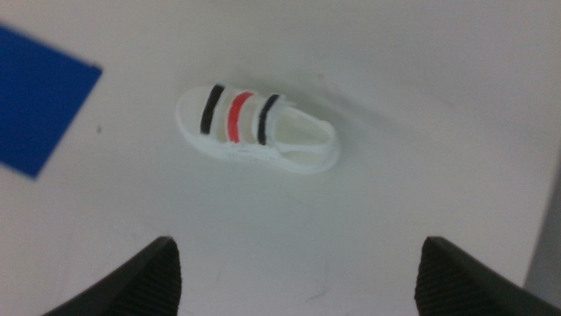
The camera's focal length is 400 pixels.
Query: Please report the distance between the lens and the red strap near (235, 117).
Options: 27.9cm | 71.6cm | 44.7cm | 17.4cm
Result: 27.9cm
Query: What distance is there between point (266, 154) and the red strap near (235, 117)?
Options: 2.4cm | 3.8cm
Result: 3.8cm
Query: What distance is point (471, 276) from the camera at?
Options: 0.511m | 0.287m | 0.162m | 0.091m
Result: 0.091m
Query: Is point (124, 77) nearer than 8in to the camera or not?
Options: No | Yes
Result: No
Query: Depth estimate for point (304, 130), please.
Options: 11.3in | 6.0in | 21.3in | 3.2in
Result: 11.3in
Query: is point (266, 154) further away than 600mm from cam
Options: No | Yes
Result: No
